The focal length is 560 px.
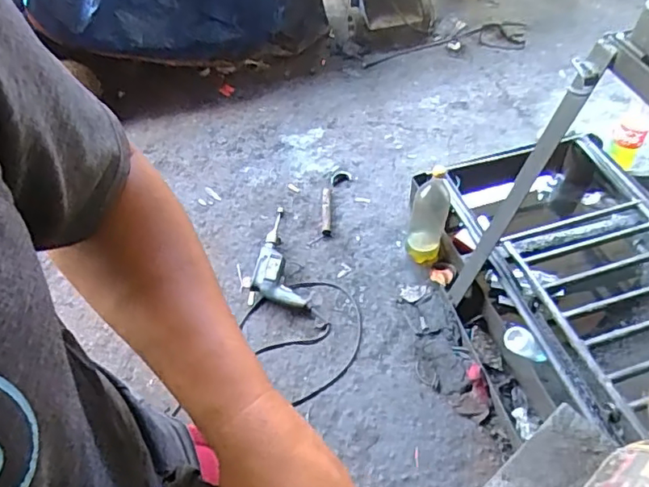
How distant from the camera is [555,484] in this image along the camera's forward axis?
511mm

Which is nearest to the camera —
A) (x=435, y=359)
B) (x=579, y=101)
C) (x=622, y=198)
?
(x=579, y=101)

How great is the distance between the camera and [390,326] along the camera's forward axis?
157.7 centimetres

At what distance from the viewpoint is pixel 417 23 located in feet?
8.361

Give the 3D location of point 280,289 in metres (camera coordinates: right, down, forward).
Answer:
(-0.129, 0.136, 1.631)

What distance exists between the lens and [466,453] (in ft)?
4.360

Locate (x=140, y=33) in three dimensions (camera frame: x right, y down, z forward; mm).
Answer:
(-729, -831, 2200)

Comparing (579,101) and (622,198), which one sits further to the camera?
(622,198)

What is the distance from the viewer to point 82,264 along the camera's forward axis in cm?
36.3

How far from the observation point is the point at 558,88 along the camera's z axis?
7.402 feet

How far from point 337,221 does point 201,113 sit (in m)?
0.822

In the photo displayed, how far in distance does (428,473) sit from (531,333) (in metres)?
0.415

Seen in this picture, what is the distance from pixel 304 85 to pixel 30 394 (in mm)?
2215

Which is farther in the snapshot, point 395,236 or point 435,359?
point 395,236

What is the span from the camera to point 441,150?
2.152 meters

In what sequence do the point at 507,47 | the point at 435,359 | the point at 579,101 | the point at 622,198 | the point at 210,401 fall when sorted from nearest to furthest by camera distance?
the point at 210,401
the point at 579,101
the point at 435,359
the point at 622,198
the point at 507,47

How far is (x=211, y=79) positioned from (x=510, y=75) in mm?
1343

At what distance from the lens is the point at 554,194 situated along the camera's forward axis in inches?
78.13

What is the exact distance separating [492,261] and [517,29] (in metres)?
1.586

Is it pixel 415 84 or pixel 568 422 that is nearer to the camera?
pixel 568 422

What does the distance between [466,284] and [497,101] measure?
1.048m

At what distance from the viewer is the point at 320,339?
1.547 m

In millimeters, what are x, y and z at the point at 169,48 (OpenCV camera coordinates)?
(-650, -816, 2330)
